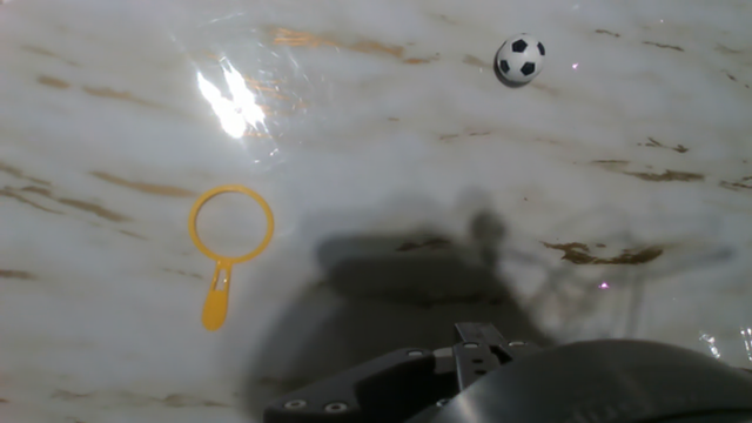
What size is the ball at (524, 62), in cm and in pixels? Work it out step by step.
Actual size ≈ 3.4 cm
Opposite edges: (504, 42), (536, 74)
Size in pixels = √((536 - 504)² + (74 - 42)²) = 45 px
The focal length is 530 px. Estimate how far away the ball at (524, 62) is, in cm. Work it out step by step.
Distance from the camera = focal length × actual size / size in pixels = 530 × 3.4 / 45 = 40.0 cm
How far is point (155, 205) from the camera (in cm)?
38.8
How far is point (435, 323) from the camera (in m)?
0.434
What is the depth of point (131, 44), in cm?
37.5
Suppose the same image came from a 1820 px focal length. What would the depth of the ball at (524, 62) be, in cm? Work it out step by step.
Distance from the camera = focal length × actual size / size in pixels = 1820 × 3.4 / 45 = 137.5 cm
